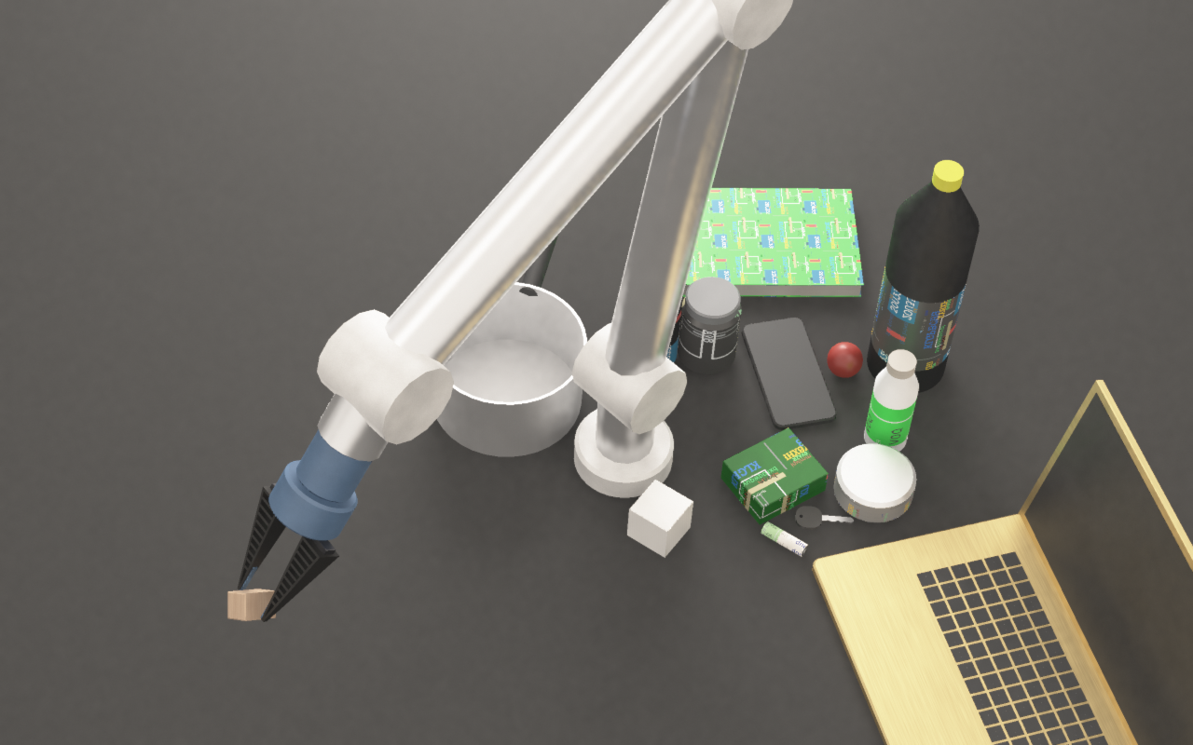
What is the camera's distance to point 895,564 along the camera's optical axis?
2427 millimetres

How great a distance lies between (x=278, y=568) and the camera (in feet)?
7.90

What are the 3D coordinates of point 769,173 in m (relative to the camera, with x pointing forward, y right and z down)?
(2.791, 0.207, -0.239)

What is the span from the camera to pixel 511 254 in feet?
6.59

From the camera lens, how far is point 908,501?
2466 millimetres

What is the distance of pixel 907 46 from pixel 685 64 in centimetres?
96.9

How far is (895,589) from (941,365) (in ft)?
0.96

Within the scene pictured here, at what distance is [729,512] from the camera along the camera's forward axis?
2475 mm

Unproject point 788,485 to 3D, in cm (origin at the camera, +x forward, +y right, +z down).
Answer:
(246.1, 20.2, 12.0)

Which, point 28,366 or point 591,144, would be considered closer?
point 591,144

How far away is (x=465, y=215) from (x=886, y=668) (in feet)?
2.50

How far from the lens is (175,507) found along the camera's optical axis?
2452 mm

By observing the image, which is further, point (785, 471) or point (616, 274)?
point (616, 274)

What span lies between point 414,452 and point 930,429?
1.856 ft

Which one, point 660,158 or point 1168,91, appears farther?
point 1168,91

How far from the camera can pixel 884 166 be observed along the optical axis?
2806 millimetres

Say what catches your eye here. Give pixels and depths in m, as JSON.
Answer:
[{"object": "book", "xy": [780, 242], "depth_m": 2.693}, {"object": "bottle", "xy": [893, 401], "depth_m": 2.461}]

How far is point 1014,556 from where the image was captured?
95.98 inches
